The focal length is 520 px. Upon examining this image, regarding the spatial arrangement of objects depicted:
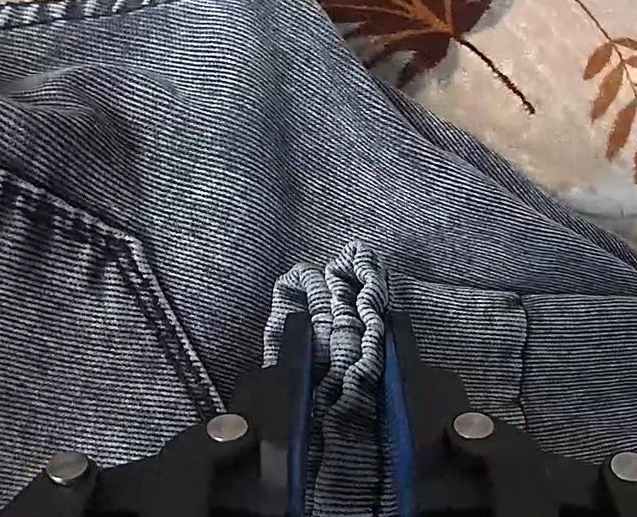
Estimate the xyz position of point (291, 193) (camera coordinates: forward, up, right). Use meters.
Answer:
(0.123, 0.015, -0.007)

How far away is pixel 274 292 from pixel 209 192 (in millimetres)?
27

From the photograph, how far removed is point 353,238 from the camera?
0.418ft

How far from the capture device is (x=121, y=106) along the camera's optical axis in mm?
114

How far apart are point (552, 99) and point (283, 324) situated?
6.16 inches

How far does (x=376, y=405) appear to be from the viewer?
0.105 m

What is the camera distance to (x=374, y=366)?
10.5cm

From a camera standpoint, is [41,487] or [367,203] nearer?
[41,487]

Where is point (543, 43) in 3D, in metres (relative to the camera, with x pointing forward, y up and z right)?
(0.207, 0.097, 0.104)

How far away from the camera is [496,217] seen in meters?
0.138

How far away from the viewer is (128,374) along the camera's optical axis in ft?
0.331

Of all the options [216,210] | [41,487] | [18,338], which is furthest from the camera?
[216,210]

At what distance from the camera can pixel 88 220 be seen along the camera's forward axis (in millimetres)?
104

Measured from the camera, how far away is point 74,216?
4.02 inches

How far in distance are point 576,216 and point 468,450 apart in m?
0.110

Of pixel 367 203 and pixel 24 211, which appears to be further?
pixel 367 203

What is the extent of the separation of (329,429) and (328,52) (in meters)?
0.091

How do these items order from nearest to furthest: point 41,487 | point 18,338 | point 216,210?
1. point 41,487
2. point 18,338
3. point 216,210

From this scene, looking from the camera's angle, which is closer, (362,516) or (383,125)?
(362,516)

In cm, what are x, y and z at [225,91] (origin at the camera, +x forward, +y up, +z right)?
(11.9, 4.0, -2.3)

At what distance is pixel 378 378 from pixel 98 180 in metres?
0.074

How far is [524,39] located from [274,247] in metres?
0.161

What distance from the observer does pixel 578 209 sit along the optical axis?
174 millimetres
